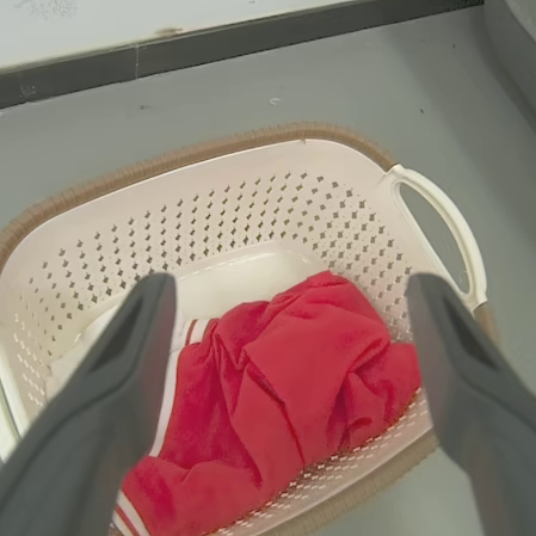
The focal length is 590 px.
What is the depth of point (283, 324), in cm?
40.9
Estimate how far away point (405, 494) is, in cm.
45.0
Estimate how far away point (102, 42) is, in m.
0.50
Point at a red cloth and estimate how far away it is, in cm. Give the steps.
Location: (297, 377)
Endpoints: (208, 326), (299, 473)
Apparent size = sqrt((299 - 208)^2 + (473 - 326)^2) = 173 px
Physical size ≈ 11.8 cm
Distance from the camera = focal length * physical size / apparent size = 590 * 11.8 / 173 = 40.2 cm
